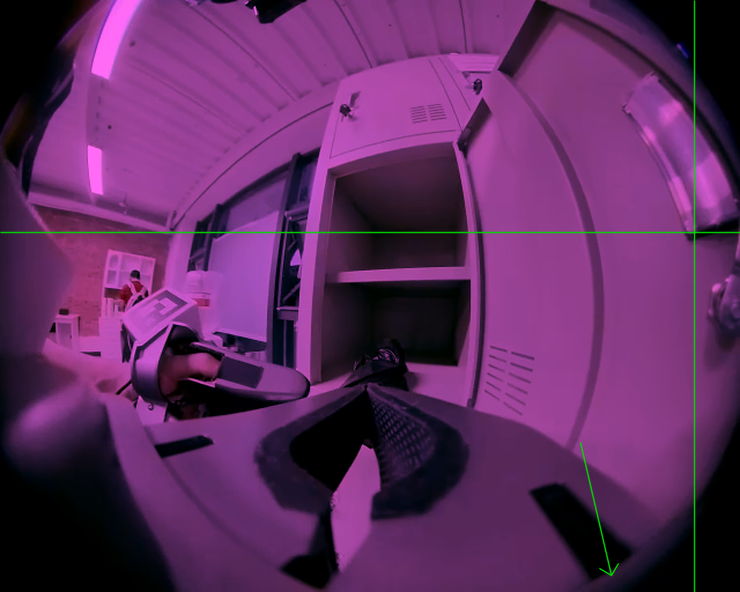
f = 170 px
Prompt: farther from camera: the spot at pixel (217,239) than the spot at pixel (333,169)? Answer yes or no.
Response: Yes

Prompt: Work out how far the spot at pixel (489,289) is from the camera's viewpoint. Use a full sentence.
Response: From where the picture was taken, the spot at pixel (489,289) is about 19.1 centimeters away.

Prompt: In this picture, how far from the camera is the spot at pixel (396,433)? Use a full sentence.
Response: From the lens, the spot at pixel (396,433) is about 7.3 centimeters away.

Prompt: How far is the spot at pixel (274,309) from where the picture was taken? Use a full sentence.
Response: Along the camera's viewing axis, the spot at pixel (274,309) is 118.9 centimeters out.

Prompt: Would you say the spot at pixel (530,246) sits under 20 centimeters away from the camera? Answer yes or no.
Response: Yes

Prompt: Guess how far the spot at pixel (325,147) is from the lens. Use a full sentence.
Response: From where the picture was taken, the spot at pixel (325,147) is about 31.4 centimeters away.

